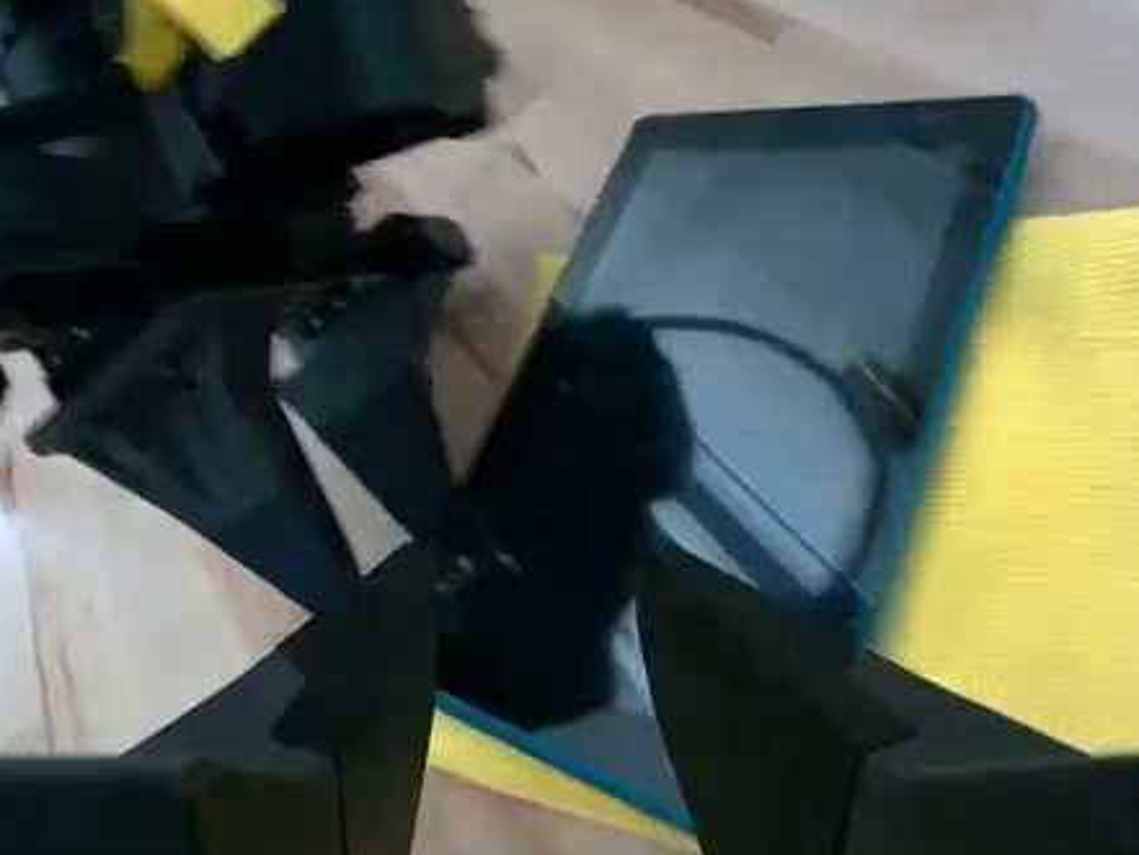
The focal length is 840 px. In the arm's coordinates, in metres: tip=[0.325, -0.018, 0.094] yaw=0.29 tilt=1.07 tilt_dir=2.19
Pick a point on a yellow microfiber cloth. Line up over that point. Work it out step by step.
Yellow microfiber cloth: pixel (1098, 600)
Spot straight below the gripper: (757, 760)
Error right in the image ≈ 0.071 m
Error up in the image ≈ 0.020 m
Image right, in the arm's axes = (cos(yaw), sin(yaw)) = (cos(0.29), sin(0.29)) = (0.958, 0.286)
Image up, in the arm's axes = (-sin(yaw), cos(yaw)) = (-0.286, 0.958)
Move = error right × image right + error up × image up = 0.071 × (0.958, 0.286) + 0.020 × (-0.286, 0.958) = (0.062, 0.039) m
New position = tip + move = (0.325, -0.018) + (0.062, 0.039) = (0.387, 0.021) m
Length of the move = √(0.062² + 0.039²) = 0.073 m
Lined up before moving (within 0.02 m)? 0.073 ≥ 0.02, so no
